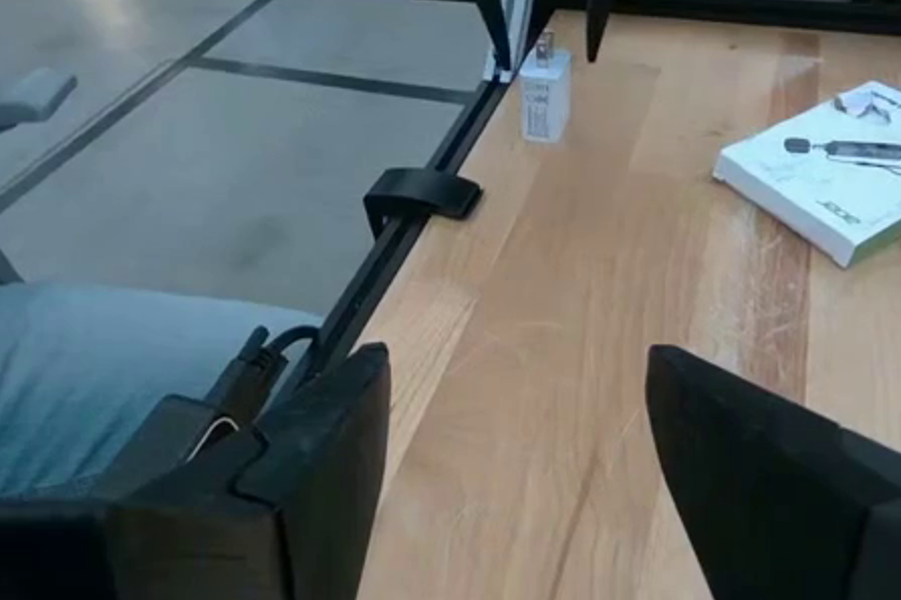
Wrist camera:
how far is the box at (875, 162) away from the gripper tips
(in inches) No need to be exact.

12 in

